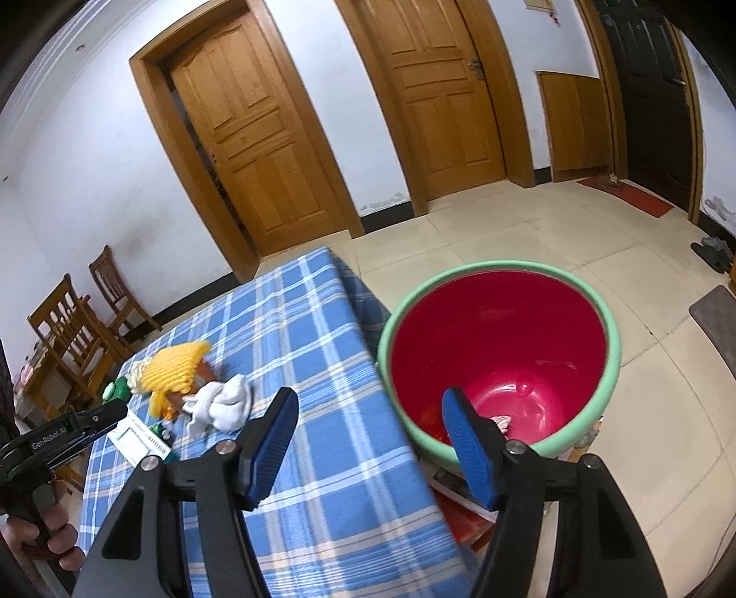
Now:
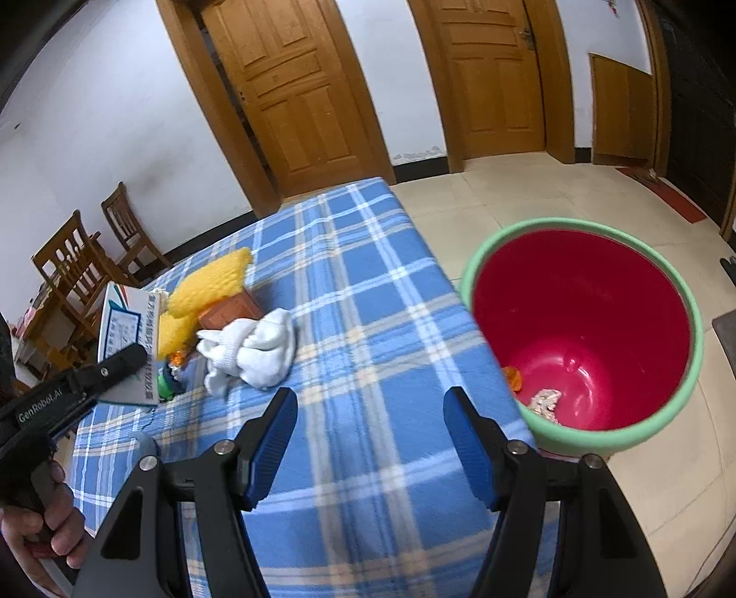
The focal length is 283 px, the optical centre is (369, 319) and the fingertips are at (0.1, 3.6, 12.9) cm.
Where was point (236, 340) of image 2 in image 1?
[208, 397]
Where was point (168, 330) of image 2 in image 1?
[158, 393]
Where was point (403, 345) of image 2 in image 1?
[323, 396]
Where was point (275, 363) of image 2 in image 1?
[236, 413]
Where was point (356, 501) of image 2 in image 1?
[287, 507]
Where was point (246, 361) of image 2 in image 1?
[216, 413]
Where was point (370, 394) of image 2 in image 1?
[299, 433]
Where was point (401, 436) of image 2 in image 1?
[317, 461]
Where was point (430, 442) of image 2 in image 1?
[336, 465]
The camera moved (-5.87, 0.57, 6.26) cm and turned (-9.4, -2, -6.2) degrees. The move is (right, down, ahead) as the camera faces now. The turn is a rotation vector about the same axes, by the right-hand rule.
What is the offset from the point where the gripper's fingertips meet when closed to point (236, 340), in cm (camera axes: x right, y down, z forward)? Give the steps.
Same point in image 1: (208, 397)
Lens distortion: too large to triangulate
Depth ≈ 18.3 cm
Right of the camera ≈ -9.3 cm
Down from the camera ≈ 1.4 cm
Offset = (right, down, depth) − fingertips = (-9.3, 1.4, 18.3) − (0.1, 3.6, 12.9) = (-9.4, -2.2, 5.4) cm
Between the fingers? no
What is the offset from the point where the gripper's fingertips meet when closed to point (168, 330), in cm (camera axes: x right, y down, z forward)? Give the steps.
Same point in image 1: (158, 393)
Lens distortion: too large to triangulate
Depth ≈ 23.2 cm
Right of the camera ≈ -20.2 cm
Down from the camera ≈ 1.1 cm
Offset = (right, down, depth) − fingertips = (-20.2, 1.1, 23.2) − (0.1, 3.6, 12.9) = (-20.3, -2.5, 10.3) cm
Between the fingers? no
